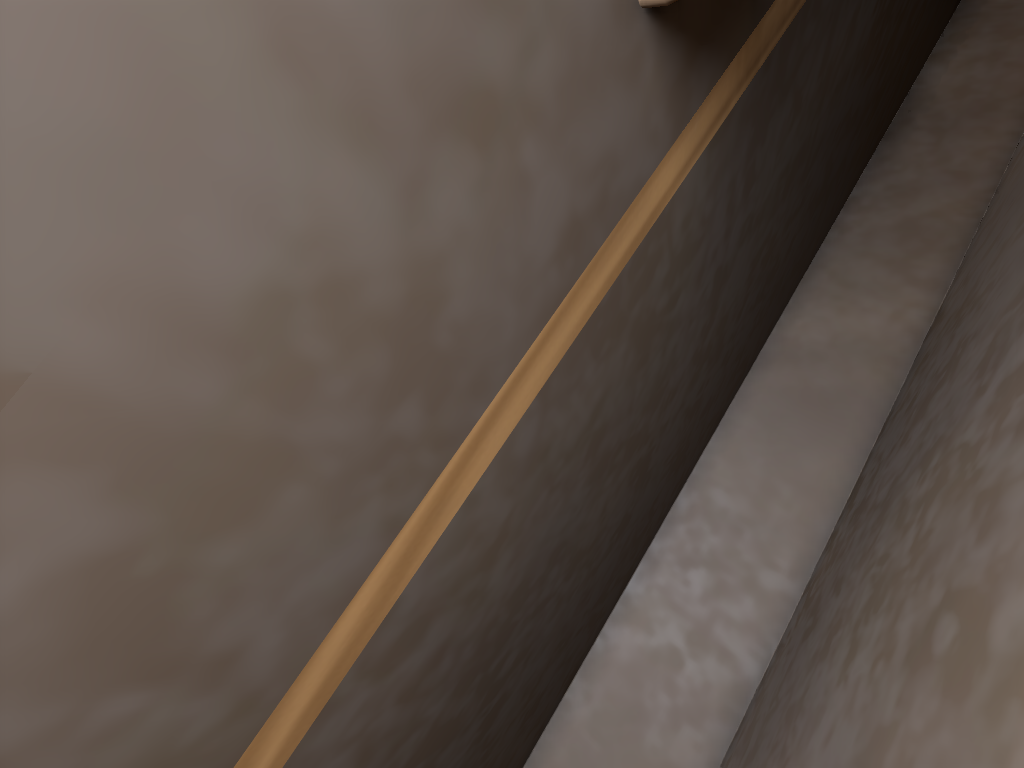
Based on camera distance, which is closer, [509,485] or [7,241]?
[7,241]

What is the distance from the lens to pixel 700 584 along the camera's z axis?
78.3 centimetres

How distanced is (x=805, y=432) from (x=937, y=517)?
1.711ft

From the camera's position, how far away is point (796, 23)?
33.5 centimetres

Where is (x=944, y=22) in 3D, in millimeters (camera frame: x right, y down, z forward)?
(1148, -960, 1092)

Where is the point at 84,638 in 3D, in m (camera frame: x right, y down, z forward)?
(-0.124, 0.074, 0.119)

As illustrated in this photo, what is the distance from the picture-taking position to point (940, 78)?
1087 mm

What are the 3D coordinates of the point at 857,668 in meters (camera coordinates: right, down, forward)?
(0.303, 0.250, 0.361)

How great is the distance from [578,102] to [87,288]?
0.611 ft

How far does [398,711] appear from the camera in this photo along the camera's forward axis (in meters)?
0.288

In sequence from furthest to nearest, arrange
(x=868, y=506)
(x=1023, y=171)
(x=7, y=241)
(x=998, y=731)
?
(x=1023, y=171) → (x=868, y=506) → (x=998, y=731) → (x=7, y=241)

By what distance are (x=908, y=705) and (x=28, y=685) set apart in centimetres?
43.2

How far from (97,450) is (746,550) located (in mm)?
921

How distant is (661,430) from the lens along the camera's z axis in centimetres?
53.6

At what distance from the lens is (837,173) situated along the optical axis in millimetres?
770

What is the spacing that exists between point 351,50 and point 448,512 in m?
0.206

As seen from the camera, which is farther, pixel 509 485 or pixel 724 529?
pixel 724 529

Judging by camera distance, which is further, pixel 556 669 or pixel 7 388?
pixel 556 669

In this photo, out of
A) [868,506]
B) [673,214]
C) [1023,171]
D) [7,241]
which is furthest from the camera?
[1023,171]

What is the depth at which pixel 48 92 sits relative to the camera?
7.7 centimetres

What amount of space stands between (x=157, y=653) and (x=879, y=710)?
434 millimetres

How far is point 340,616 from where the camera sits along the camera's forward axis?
0.657ft

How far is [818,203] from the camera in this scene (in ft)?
2.441
